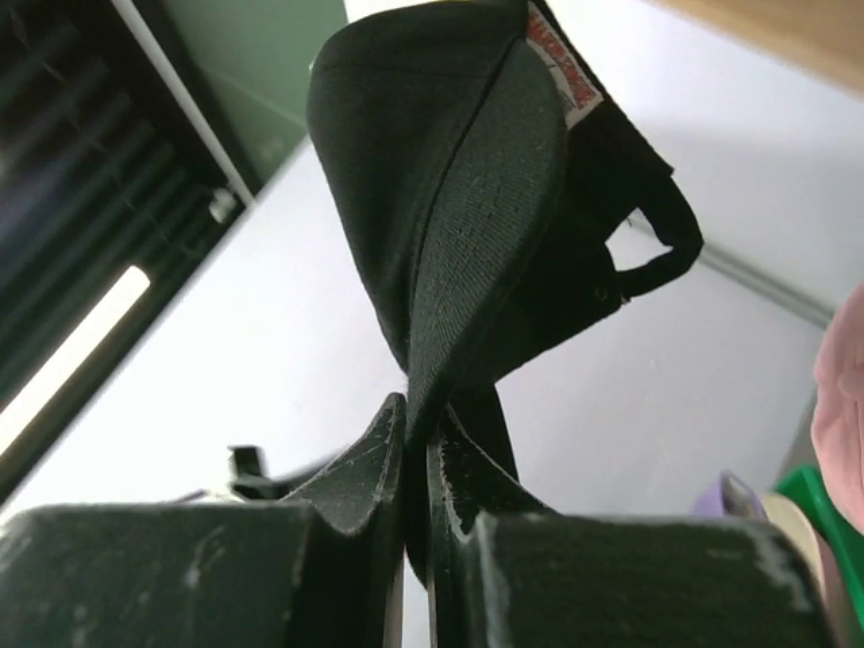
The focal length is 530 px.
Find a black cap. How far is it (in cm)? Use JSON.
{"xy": [483, 165], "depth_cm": 12.4}
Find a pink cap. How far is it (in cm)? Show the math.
Pixel: (839, 419)
Edges: (837, 312), (837, 509)
Size in the image = 509 − 312 = 197 px
Physical size ≈ 9.2 cm
Distance = focal length × physical size / size in the image = 530 × 9.2 / 197 = 24.8 cm
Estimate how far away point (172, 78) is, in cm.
186.4
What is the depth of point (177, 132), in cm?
211.5
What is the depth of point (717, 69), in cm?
62.7
